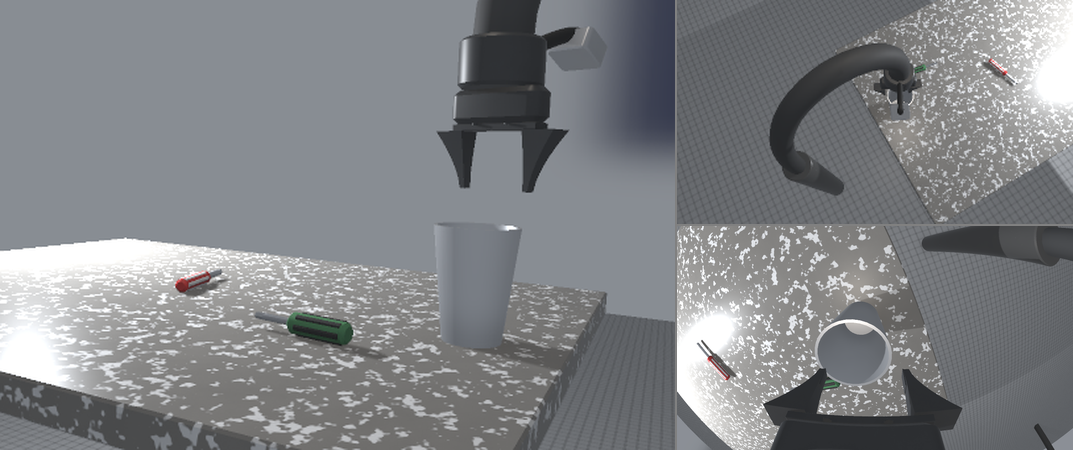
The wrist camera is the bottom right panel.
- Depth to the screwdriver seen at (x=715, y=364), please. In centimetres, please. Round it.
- 31 cm
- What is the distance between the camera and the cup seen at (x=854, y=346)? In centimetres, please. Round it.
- 26 cm
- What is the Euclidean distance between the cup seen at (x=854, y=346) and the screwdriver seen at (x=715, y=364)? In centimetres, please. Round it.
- 34 cm
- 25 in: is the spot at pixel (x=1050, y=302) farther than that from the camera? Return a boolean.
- True
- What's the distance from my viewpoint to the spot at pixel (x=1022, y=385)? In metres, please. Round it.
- 1.41 m
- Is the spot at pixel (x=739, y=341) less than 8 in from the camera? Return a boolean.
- False
